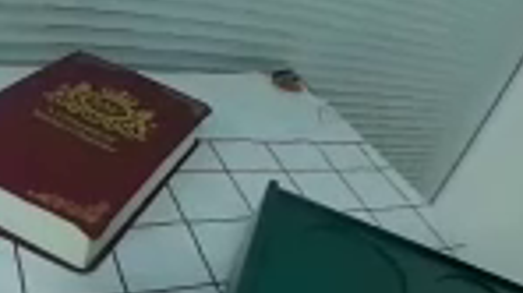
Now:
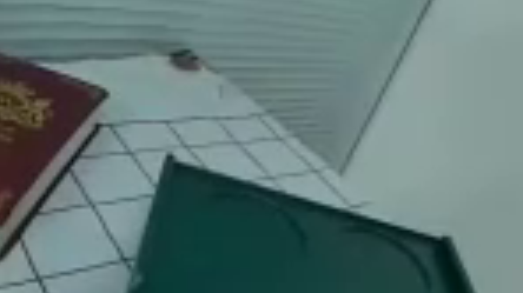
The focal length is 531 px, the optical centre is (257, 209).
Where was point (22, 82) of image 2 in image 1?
[127, 92]
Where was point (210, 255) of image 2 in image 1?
[306, 289]
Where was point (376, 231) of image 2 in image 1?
[476, 279]
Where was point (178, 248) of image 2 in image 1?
[274, 279]
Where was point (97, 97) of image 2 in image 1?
[199, 112]
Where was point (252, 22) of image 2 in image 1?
[357, 46]
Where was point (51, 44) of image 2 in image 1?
[159, 54]
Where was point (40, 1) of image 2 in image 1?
[148, 11]
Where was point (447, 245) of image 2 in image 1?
out of view
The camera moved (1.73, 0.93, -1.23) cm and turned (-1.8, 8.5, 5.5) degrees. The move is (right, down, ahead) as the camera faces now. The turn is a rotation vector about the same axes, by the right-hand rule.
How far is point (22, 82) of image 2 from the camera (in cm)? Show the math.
Same point in image 1: (127, 92)
Lens distortion: too large to triangulate
Depth by eye ≈ 46.4 cm
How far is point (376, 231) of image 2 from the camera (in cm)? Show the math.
Same point in image 1: (476, 279)
Lens distortion: too large to triangulate
Depth by eye ≈ 41.9 cm
